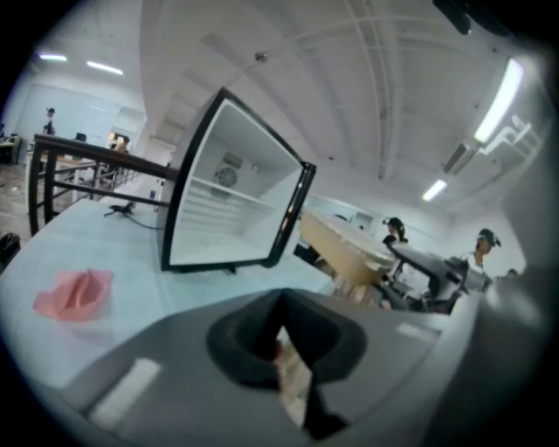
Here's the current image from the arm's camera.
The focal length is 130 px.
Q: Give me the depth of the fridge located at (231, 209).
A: Looks like 55.6 cm.
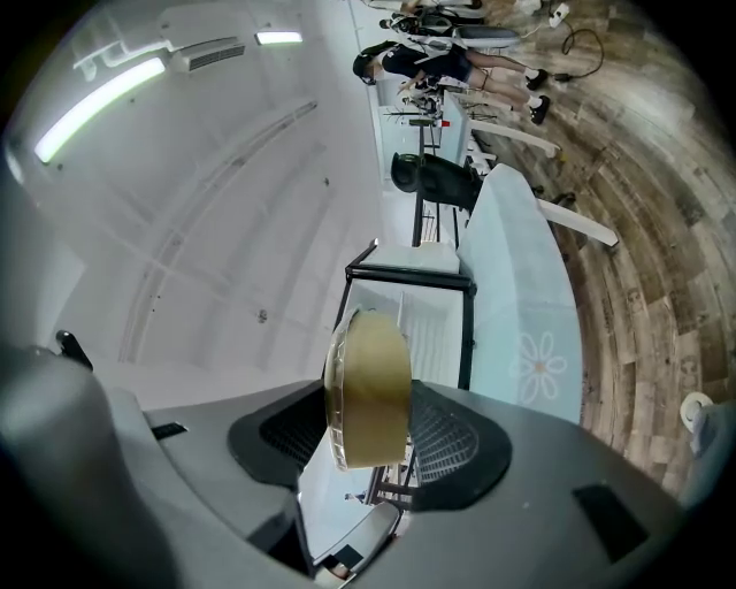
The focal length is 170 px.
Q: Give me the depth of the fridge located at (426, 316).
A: Looks like 73.7 cm.
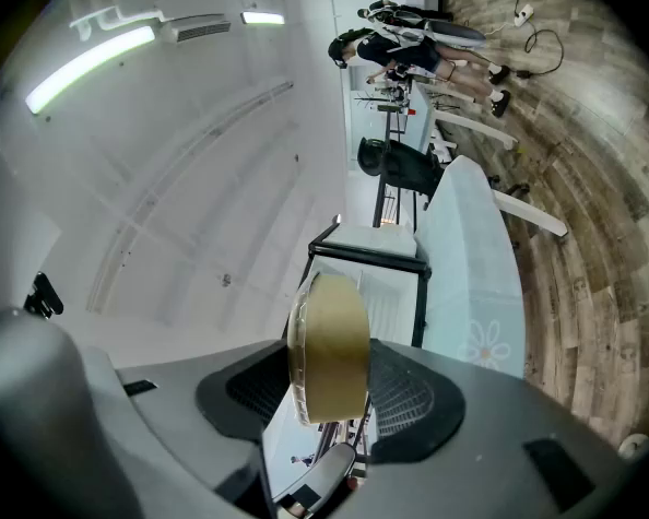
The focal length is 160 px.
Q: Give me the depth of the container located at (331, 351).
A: Looks like 9.6 cm.
